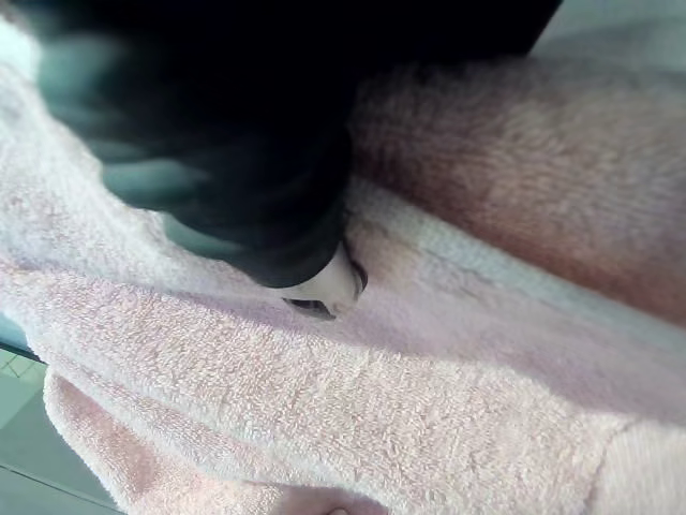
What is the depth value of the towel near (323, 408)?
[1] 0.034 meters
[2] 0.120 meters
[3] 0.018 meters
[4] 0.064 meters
[2]
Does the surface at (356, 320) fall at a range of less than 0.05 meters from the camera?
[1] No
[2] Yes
[1]
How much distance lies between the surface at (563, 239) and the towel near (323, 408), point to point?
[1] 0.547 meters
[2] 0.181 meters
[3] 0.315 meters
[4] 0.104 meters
[4]
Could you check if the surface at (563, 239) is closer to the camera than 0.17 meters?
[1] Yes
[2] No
[1]
